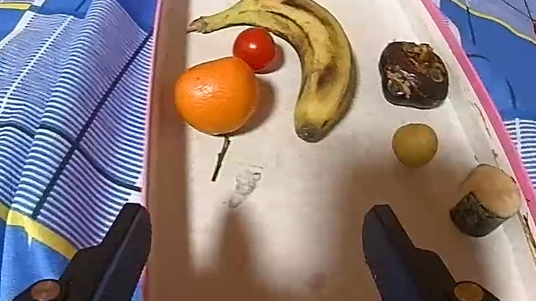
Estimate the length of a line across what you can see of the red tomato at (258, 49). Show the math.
Physical size ≈ 2.5 cm
Endpoints: (239, 34), (273, 60)
Size in pixels = √((273 − 239)² + (60 − 34)²) = 43 px
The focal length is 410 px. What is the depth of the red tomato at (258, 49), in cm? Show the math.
Depth = focal length × physical size / size in pixels = 410 × 2.5 / 43 = 23.8 cm
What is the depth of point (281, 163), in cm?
20.3
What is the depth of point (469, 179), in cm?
18.2
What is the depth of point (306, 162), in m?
0.205
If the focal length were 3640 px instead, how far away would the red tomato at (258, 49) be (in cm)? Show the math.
Depth = focal length × physical size / size in pixels = 3640 × 2.5 / 43 = 211.6 cm
